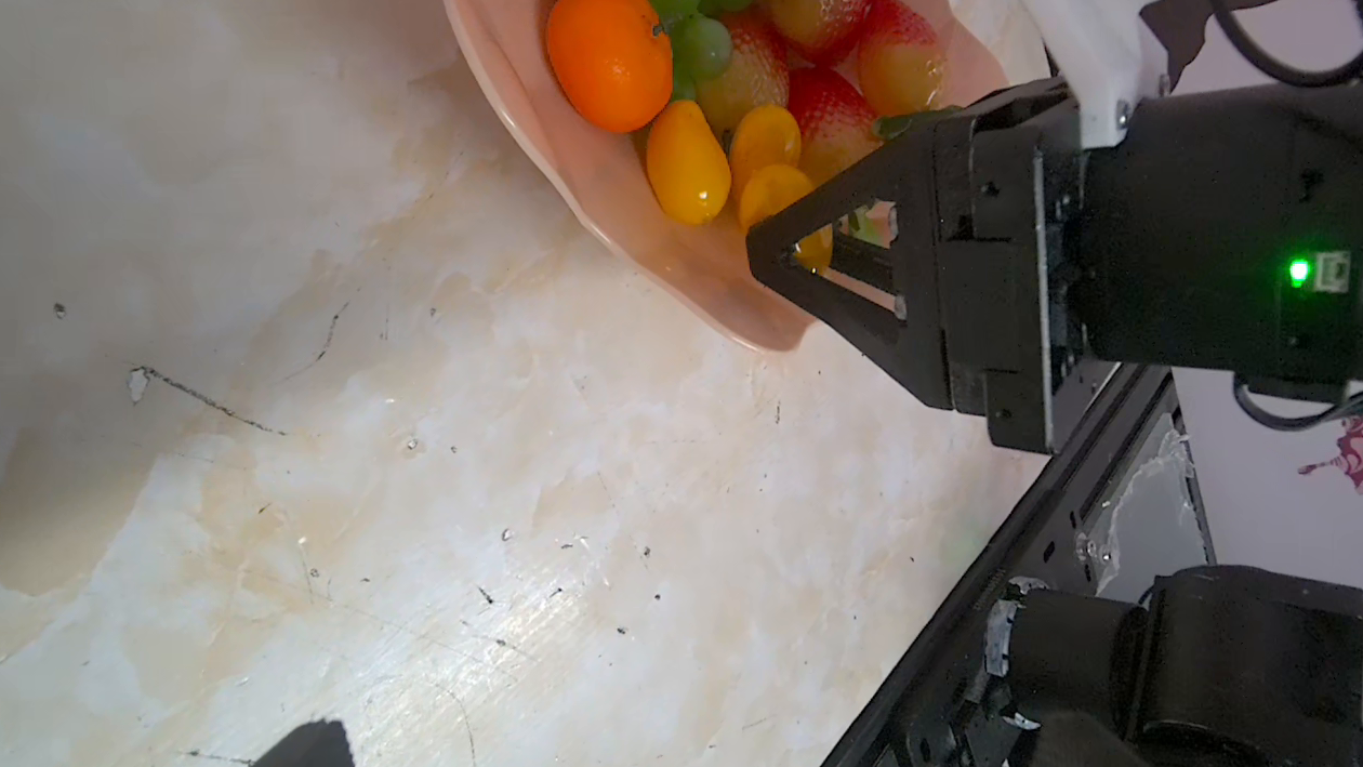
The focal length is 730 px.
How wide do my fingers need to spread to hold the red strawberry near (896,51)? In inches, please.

1.2 in.

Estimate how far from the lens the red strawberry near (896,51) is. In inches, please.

10.5 in.

